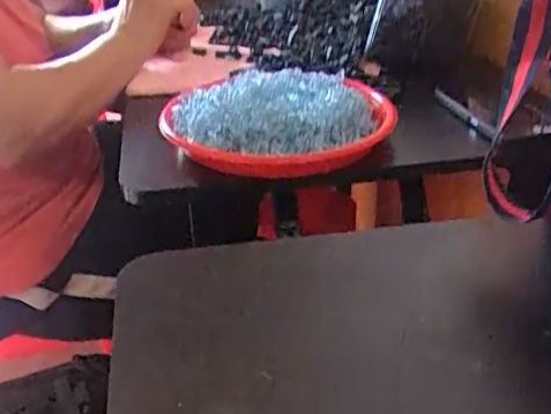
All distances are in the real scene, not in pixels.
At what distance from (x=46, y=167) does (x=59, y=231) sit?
0.281 ft

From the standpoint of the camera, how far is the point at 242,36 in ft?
3.353

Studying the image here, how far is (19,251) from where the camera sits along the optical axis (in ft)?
2.724

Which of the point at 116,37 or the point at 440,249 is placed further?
the point at 116,37

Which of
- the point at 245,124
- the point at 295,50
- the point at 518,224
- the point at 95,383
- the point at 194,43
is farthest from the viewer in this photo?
the point at 194,43

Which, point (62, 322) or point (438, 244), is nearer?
point (438, 244)

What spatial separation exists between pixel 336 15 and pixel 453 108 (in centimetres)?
28.0

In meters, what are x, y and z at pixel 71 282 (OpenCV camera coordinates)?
(-0.274, 0.101, 0.890)

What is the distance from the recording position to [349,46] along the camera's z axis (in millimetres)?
899

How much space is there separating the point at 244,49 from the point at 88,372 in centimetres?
50.0

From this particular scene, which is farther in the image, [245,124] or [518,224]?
[245,124]

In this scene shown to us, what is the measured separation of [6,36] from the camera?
31.80 inches

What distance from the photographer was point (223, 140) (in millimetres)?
645

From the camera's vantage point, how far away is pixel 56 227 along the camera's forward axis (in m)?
0.845

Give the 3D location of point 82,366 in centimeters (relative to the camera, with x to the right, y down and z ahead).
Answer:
(-21.6, 17.8, 74.3)

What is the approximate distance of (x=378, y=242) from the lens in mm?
509

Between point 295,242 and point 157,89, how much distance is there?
0.394 m

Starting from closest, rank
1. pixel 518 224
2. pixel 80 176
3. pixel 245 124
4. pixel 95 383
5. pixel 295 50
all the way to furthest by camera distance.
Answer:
pixel 518 224 < pixel 245 124 < pixel 95 383 < pixel 80 176 < pixel 295 50

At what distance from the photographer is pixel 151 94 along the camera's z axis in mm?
837

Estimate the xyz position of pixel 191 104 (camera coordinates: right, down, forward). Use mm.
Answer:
(-90, -110, 710)

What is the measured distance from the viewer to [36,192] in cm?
81.9

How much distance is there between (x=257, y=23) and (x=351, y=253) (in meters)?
0.675

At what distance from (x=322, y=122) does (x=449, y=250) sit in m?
0.215
